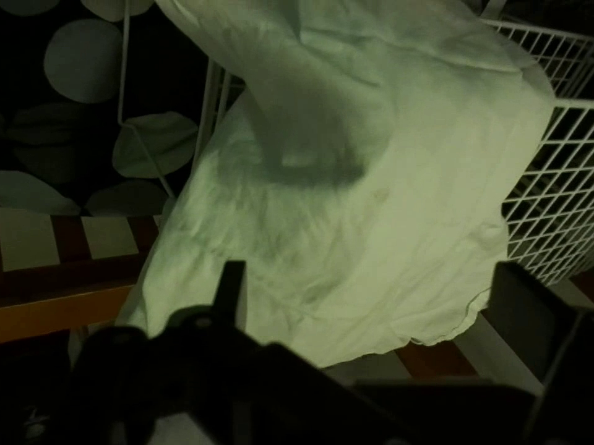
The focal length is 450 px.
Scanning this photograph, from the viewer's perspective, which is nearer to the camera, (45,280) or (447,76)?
(447,76)

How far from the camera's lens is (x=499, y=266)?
0.513 ft

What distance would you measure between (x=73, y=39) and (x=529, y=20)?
0.67 metres

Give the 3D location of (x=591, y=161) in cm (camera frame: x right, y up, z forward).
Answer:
(25.8, 5.3, 40.9)

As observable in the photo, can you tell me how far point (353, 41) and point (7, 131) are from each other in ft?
1.50

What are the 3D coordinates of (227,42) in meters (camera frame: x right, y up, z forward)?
(-0.039, 0.100, 0.252)

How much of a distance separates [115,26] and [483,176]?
0.41m

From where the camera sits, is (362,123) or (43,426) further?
(43,426)

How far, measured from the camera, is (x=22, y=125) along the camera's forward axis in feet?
1.67

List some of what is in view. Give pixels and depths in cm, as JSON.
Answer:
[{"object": "pillowcase", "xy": [408, 185], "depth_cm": 25.6}]

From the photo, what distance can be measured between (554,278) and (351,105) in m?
0.46

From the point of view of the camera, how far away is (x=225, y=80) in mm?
362

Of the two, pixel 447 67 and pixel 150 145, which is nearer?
pixel 447 67

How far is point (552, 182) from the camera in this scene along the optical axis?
38.4 cm

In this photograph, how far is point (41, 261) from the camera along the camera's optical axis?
1.834ft

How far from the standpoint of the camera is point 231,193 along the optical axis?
28.9 cm

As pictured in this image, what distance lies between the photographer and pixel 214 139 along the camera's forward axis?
12.05 inches

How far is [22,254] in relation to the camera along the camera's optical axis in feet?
1.83
